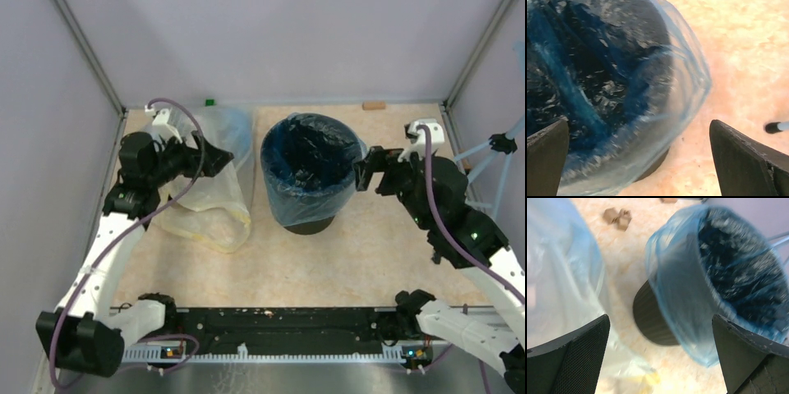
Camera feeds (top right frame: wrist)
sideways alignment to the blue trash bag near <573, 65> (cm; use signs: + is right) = -10.8
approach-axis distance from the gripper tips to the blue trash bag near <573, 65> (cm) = 20.3
